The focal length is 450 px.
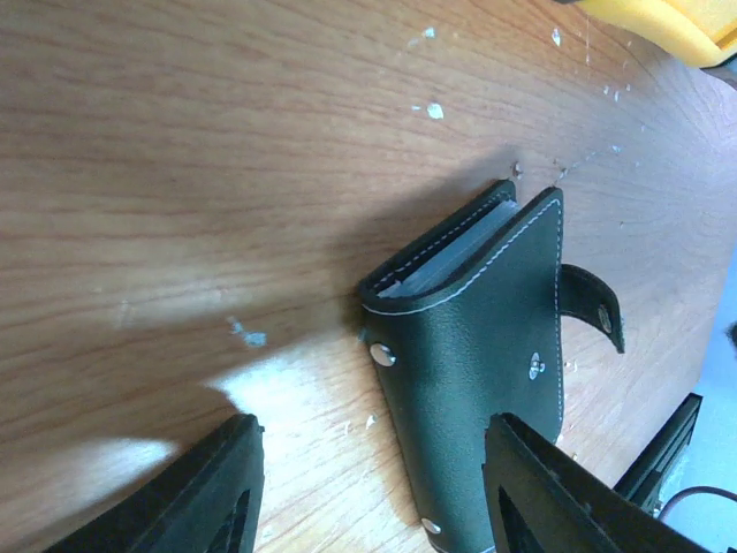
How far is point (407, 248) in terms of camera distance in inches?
4.68

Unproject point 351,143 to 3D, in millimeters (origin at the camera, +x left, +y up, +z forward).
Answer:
(3, 30, 99)

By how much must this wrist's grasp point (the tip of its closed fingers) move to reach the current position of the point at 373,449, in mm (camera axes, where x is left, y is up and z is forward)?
(-1, -15, 34)

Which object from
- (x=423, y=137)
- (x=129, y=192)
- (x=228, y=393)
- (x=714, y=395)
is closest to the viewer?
(x=129, y=192)

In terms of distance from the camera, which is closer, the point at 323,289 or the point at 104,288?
the point at 104,288

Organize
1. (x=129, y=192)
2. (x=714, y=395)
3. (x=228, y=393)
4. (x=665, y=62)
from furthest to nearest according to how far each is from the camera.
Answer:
(x=714, y=395) > (x=665, y=62) > (x=228, y=393) > (x=129, y=192)

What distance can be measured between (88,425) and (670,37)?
18.0cm

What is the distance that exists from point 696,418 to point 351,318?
0.725 meters

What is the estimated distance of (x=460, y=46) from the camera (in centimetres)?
11.7

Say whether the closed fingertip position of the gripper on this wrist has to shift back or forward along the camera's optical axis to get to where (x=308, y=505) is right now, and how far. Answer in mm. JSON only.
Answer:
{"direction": "forward", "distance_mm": 20}

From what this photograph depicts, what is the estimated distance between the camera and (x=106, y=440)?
0.251ft

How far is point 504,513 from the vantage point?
86mm

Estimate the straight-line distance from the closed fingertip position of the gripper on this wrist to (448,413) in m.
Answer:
0.028

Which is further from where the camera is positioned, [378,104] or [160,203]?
[378,104]

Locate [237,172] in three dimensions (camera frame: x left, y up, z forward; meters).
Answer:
(0.023, 0.019, 0.082)

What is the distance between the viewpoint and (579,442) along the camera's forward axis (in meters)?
0.273

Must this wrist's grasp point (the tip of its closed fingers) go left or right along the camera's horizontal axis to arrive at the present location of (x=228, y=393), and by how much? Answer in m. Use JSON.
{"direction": "left", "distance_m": 0.029}

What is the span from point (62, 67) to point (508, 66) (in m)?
0.117

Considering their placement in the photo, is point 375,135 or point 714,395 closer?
point 375,135

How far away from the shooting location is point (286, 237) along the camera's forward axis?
0.093m

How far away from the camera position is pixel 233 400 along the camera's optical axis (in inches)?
3.64

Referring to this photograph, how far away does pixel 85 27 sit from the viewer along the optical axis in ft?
0.204

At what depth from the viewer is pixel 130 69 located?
67 millimetres

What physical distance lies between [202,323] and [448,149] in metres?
0.079

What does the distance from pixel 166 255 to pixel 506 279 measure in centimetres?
8.1

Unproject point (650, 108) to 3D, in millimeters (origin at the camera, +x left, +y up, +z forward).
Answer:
(-146, 87, 228)

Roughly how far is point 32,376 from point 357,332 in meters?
0.067
